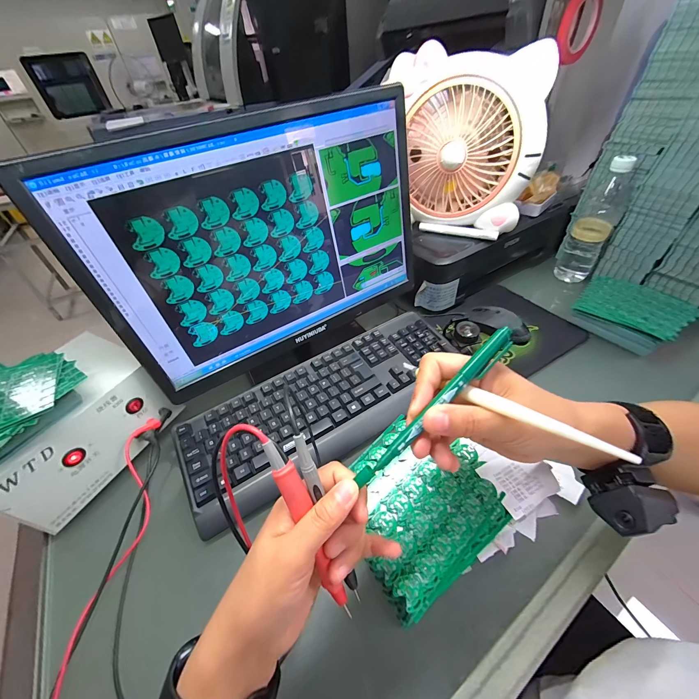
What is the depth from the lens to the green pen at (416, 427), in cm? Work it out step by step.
Edges: (512, 331), (359, 487)
Real size across the view ≈ 15.0 cm
Apparent size = sqrt((512 - 359)^2 + (487 - 331)^2) = 219 px
Focal length ≈ 300 px
Depth = focal length * real size / apparent size = 300 * 15.0 / 219 = 20.5 cm
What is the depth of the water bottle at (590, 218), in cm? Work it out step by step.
Edges: (631, 154), (561, 280)
Real size across the view ≈ 28.2 cm
Apparent size = sqrt((631 - 561)^2 + (280 - 154)^2) = 144 px
Depth = focal length * real size / apparent size = 300 * 28.2 / 144 = 58.8 cm
